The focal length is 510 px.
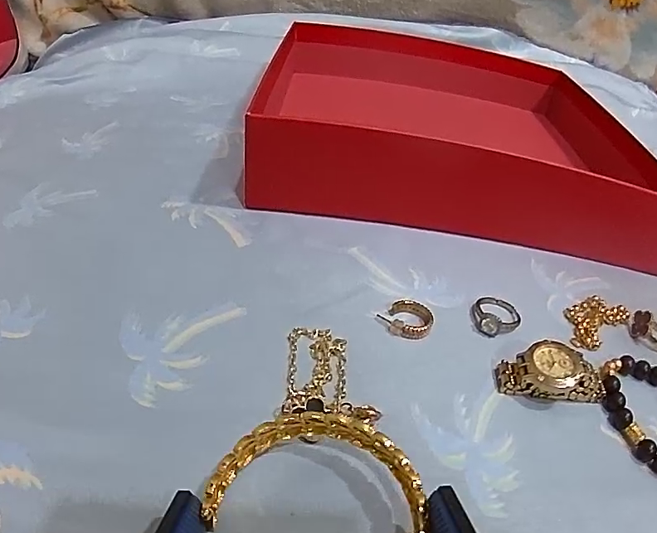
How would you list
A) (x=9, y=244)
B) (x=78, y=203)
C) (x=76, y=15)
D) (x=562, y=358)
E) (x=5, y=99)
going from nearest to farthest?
(x=562, y=358) → (x=9, y=244) → (x=78, y=203) → (x=5, y=99) → (x=76, y=15)

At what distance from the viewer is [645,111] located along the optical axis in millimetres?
447

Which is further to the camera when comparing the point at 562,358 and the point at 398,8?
the point at 398,8

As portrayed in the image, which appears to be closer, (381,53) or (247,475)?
(247,475)

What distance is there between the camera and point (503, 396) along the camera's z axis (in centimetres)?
16.6

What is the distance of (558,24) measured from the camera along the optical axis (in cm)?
50.4

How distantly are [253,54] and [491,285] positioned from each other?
0.33m

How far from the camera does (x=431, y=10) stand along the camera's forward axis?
521 millimetres

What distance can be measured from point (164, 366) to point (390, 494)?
8.3cm

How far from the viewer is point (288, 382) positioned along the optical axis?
6.31 inches

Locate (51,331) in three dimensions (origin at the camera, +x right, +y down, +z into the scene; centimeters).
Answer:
(-10.1, 2.0, 16.6)

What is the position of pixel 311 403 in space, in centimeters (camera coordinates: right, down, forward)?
(-0.5, 4.2, 15.4)

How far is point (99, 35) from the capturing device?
0.51m

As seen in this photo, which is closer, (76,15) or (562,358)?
(562,358)

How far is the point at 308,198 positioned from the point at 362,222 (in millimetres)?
28

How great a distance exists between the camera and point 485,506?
131mm

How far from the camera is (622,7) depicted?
18.35 inches

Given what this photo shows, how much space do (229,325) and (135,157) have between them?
0.16 m

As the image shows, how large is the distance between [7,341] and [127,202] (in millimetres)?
102

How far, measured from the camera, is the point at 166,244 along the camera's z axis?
0.21 meters

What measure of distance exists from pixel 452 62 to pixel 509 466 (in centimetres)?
36.7

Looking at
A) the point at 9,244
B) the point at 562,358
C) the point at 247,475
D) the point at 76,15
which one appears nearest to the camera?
the point at 247,475

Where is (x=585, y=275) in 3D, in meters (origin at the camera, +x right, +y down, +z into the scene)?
(0.131, 0.000, 0.238)
